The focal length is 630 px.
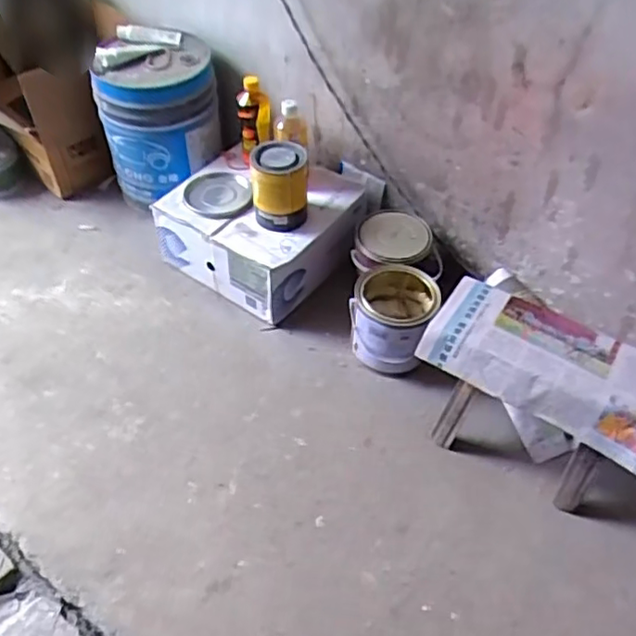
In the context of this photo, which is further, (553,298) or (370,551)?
(553,298)

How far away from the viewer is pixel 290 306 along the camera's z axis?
4.217 feet

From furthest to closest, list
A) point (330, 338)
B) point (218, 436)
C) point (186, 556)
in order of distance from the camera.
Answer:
point (330, 338) → point (218, 436) → point (186, 556)

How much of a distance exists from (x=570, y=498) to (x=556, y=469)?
78mm

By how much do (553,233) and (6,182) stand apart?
1247 millimetres

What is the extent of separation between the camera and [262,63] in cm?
135.2

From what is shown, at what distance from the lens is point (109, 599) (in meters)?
0.916

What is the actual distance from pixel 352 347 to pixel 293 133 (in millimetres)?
435

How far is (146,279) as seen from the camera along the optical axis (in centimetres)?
138.1

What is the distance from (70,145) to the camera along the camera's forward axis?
4.760 ft

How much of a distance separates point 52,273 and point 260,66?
64.5 cm

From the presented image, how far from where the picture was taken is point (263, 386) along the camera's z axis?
1178 mm

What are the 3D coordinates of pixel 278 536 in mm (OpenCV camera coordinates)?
(-63, 348, 998)

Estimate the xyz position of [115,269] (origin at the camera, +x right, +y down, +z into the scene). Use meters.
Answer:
(-0.449, -0.108, 1.386)

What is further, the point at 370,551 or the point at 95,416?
the point at 95,416

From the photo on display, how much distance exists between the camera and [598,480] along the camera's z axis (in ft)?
3.487

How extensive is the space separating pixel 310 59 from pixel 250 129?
0.186m

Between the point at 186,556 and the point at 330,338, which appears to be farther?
the point at 330,338

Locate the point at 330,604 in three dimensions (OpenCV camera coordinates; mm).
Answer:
(19, 428, 934)

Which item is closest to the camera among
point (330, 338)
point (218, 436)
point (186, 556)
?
point (186, 556)

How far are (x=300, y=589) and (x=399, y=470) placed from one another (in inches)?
10.22

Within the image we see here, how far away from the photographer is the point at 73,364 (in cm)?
120.0

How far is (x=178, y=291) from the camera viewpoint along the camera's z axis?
4.435 ft
